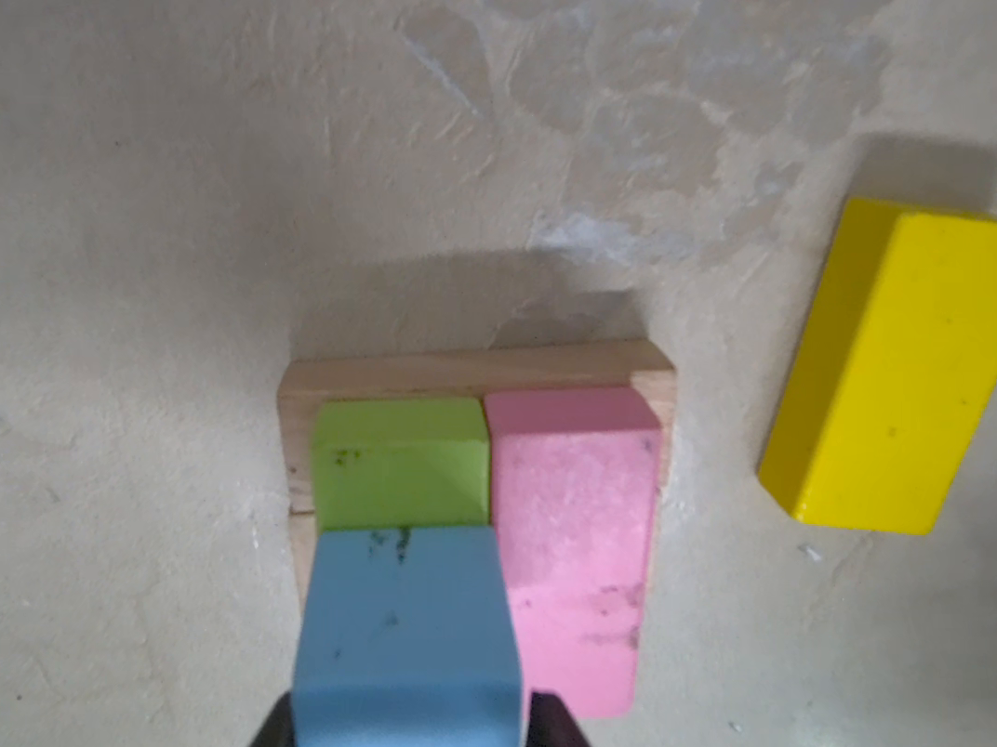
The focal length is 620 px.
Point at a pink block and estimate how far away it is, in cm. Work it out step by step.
Location: (574, 549)
Edge pixels: (572, 388), (596, 717)
Apparent size = √((596 − 572)² + (717 − 388)²) = 330 px
True size ≈ 6.2 cm
Distance = focal length × true size / apparent size = 620 × 6.2 / 330 = 11.6 cm
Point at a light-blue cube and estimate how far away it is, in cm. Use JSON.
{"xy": [404, 674], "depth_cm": 8.2}
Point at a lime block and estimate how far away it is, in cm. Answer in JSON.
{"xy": [399, 463], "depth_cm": 10.3}
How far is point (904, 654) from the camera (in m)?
0.159
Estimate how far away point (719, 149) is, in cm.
11.8
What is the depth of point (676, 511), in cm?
14.4
